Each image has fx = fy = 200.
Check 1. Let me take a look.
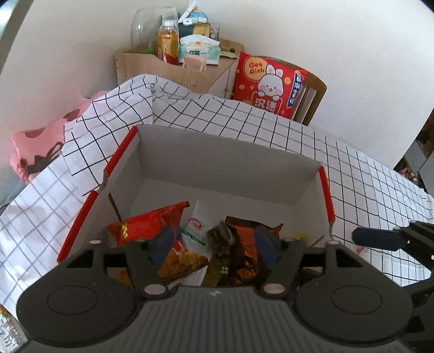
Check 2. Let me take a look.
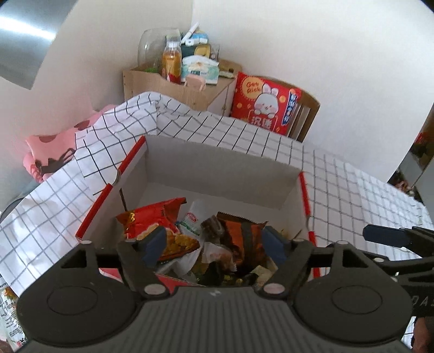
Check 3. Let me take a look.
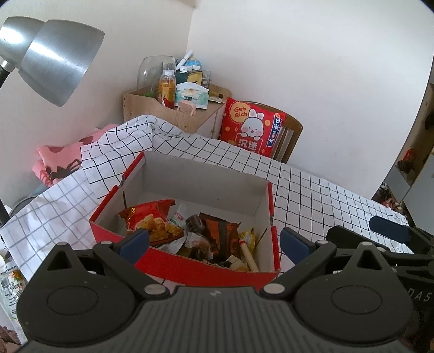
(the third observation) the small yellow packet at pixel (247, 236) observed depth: 0.366 m
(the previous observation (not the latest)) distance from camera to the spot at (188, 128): 0.545 m
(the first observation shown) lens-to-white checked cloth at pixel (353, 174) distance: 0.432 m
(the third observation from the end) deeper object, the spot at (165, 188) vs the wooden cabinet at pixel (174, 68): The wooden cabinet at pixel (174, 68)
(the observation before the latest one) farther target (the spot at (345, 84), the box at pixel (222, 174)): The spot at (345, 84)
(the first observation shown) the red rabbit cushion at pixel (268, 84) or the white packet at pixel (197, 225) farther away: The red rabbit cushion
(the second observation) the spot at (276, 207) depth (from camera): 0.384 m
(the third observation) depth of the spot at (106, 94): 0.633 m
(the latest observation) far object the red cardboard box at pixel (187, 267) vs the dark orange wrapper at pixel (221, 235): The dark orange wrapper
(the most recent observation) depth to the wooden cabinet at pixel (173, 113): 0.707 m
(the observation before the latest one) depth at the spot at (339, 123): 1.036 m
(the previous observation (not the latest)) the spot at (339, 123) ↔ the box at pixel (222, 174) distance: 1.058 m
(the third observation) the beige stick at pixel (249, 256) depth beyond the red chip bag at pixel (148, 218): 0.051 m
